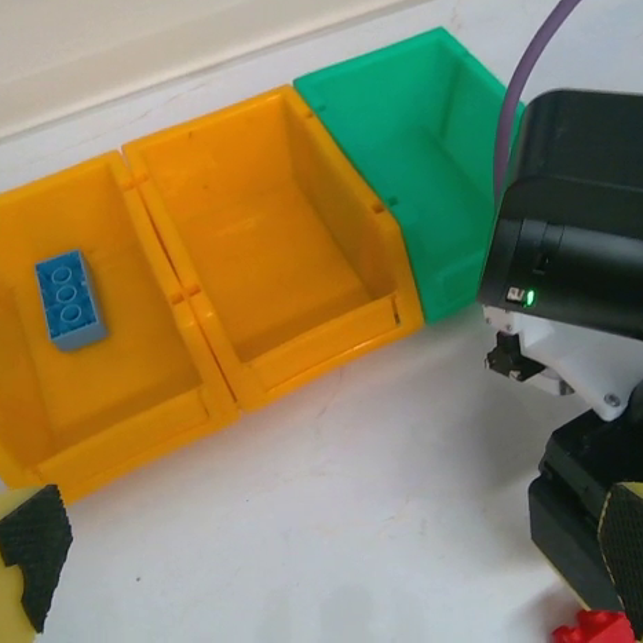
Query: During a left-to-right gripper sweep in the camera's view, is the blue brick at x=75, y=320 reached before or after the gripper's present spot?
Result: before
Query: If the blue brick at x=75, y=320 were pushed a little toward the right edge of the frame, would it get farther from the centre?
Result: no
